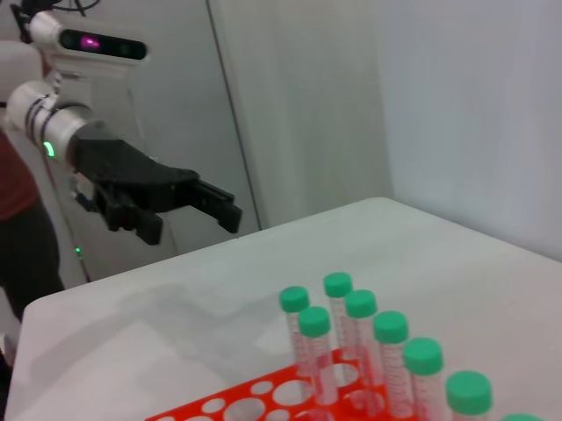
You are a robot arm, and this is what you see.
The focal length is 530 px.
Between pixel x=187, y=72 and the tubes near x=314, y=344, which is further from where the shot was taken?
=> The more distant is pixel x=187, y=72.
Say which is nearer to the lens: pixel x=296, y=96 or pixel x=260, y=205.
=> Pixel x=296, y=96 is the nearer one.
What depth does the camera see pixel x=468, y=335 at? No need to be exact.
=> Its depth is about 53 cm.
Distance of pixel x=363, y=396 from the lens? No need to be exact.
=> Its depth is about 40 cm.
